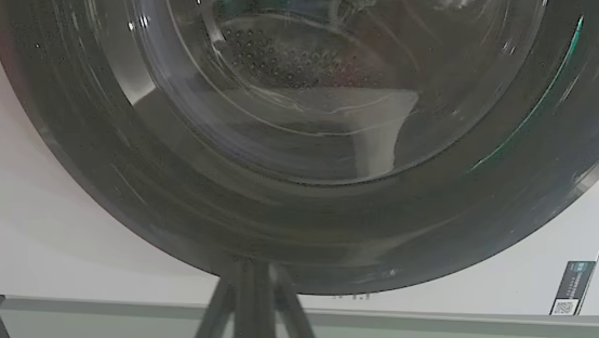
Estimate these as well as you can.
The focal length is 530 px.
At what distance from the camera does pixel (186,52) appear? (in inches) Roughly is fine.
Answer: 19 inches
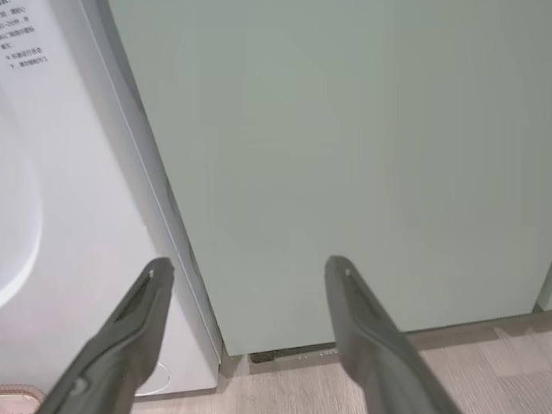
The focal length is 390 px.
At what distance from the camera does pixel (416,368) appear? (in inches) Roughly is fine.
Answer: 3 inches
